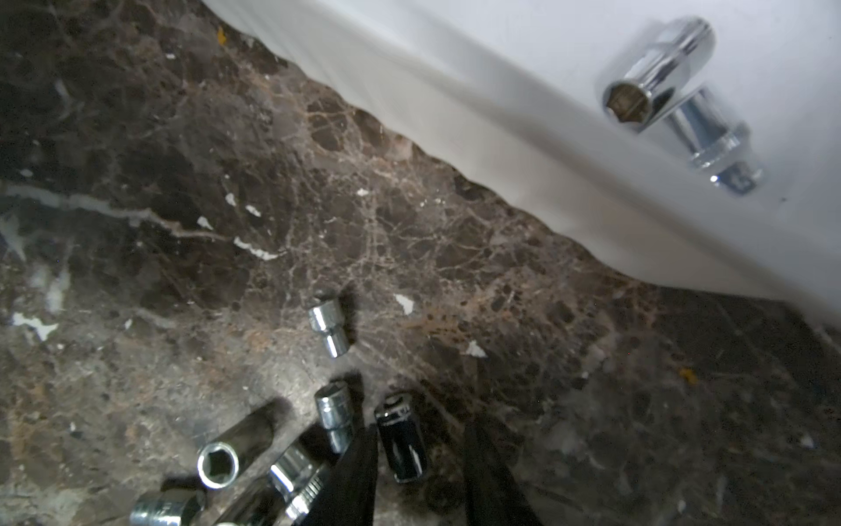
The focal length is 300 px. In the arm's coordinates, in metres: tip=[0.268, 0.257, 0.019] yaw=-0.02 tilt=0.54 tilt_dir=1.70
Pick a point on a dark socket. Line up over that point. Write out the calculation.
Dark socket: at (402, 445)
Going straight down, the gripper lands at: (418, 437)
Error right in the picture ≈ -0.005 m
Error up in the picture ≈ -0.002 m
Picture right, in the arm's axes = (cos(yaw), sin(yaw)) = (cos(-0.02), sin(-0.02)) = (1.000, -0.020)
Picture up, in the arm's axes = (-sin(yaw), cos(yaw)) = (0.020, 1.000)
Move = error right * picture right + error up * picture up = -0.005 * (1.000, -0.020) + (-0.002) * (0.020, 1.000) = (-0.005, -0.002) m
New position = tip + move = (0.268, 0.257) + (-0.005, -0.002) = (0.263, 0.255) m
Distance to move = sqrt((-0.005)^2 + (-0.002)^2) = 0.005 m
Lined up before moving (within 0.02 m)? 0.005 < 0.02, so yes
